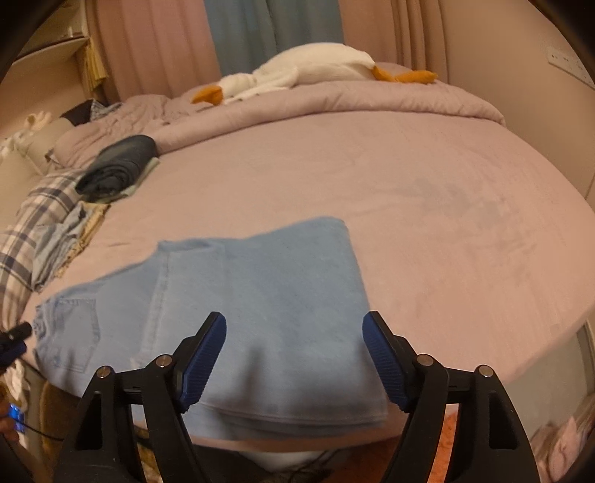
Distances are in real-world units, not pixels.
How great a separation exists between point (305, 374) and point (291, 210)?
195 millimetres

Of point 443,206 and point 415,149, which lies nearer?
point 443,206

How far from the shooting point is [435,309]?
168 millimetres

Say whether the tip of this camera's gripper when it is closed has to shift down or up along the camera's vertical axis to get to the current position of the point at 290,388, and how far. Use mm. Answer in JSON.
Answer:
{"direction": "down", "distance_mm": 61}

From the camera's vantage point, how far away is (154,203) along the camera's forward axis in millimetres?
388

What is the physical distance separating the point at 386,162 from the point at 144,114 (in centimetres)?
121.1

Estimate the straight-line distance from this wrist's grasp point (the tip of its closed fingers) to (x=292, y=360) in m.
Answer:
0.055

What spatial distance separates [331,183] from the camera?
0.312 m

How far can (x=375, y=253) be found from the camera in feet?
0.719

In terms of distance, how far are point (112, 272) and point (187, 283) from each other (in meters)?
0.152

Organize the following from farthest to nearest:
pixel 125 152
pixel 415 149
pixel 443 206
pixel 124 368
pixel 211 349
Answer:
1. pixel 125 152
2. pixel 415 149
3. pixel 443 206
4. pixel 124 368
5. pixel 211 349

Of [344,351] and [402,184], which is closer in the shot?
[344,351]

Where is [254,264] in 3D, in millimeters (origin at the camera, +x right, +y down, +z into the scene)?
(-42, 9, 220)

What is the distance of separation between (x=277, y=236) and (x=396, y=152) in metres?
0.286

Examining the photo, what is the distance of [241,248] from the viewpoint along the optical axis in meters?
0.227

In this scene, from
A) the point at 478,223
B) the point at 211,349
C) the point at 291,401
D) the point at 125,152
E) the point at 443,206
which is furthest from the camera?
the point at 125,152

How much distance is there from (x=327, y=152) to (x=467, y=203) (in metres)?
0.254

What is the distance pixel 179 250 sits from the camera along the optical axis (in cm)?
23.1

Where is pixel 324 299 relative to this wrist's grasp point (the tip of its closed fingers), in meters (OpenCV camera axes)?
(0.021, 0.002, 0.063)

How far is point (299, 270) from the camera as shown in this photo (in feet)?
0.699

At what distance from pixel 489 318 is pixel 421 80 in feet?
2.891

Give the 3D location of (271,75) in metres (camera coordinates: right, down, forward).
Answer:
(-0.097, -0.657, 0.649)

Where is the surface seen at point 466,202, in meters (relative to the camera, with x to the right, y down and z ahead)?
(0.230, -0.072, 0.247)

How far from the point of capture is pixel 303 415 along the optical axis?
5.20 inches

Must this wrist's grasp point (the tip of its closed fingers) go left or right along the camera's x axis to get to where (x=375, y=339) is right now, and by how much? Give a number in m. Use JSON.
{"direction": "right", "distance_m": 0.035}

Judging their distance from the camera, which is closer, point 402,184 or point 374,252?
point 374,252

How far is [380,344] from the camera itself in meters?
0.090
